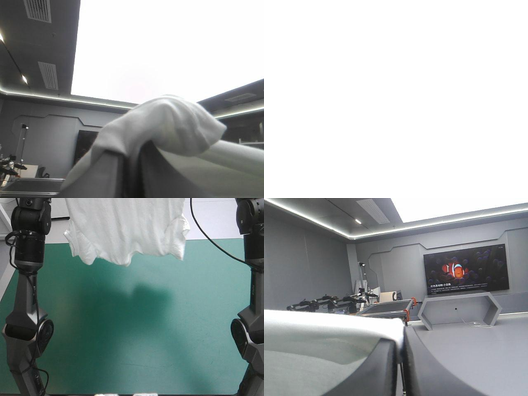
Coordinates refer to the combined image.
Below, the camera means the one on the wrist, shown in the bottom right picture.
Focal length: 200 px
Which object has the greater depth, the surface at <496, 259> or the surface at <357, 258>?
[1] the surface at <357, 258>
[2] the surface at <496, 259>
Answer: 1
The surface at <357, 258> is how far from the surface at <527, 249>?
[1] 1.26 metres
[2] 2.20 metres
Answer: 1
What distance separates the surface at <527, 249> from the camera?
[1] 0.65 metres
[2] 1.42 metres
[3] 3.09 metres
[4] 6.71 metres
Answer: 2
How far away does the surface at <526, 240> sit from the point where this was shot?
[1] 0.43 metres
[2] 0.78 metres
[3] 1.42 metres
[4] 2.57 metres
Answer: 3
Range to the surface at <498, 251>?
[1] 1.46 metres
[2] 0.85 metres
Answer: 1
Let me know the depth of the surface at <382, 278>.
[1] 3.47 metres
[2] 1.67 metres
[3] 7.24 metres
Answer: 2
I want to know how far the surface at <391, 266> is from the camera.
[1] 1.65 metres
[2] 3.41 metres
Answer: 1
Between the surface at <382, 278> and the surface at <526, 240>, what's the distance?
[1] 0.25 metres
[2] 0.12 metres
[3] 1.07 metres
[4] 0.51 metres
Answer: 3
